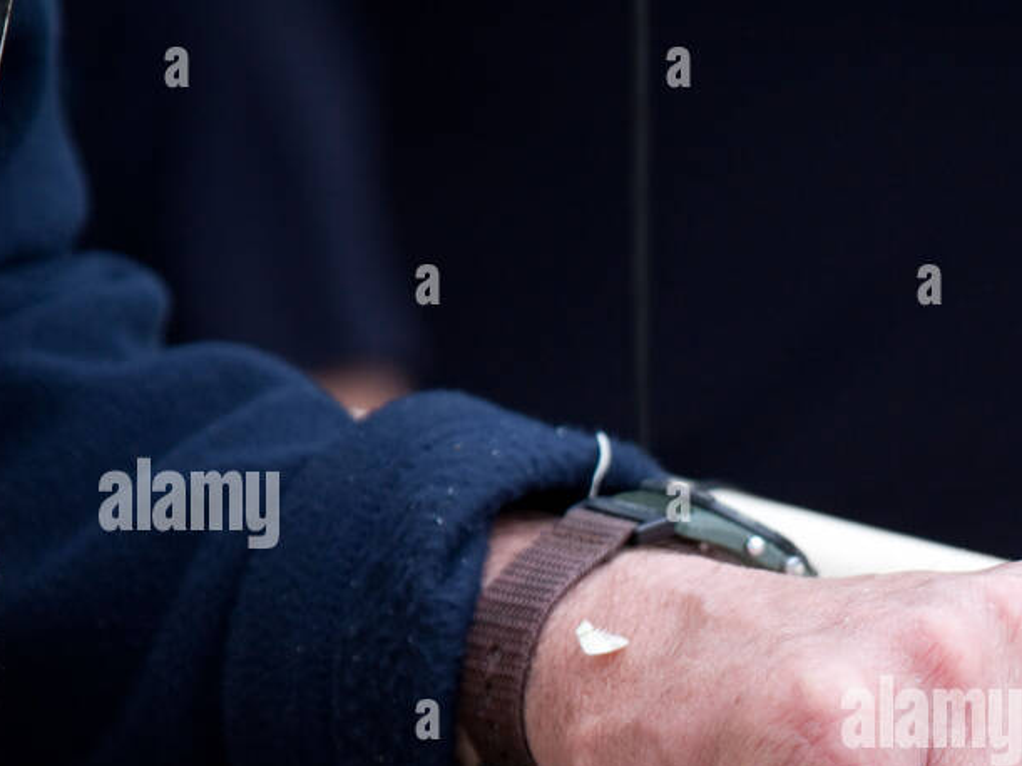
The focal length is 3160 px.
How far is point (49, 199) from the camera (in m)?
0.690
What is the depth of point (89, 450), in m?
0.648
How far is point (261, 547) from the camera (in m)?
0.612
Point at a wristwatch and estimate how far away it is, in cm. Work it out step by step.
Pixel: (549, 584)
Edge pixels: (467, 736), (701, 489)
Size in the image = √((701 - 467)² + (736 - 489)²) = 340 px
True size ≈ 6.3 cm
Distance = focal length × true size / size in the image = 3160 × 6.3 / 340 = 58.6 cm
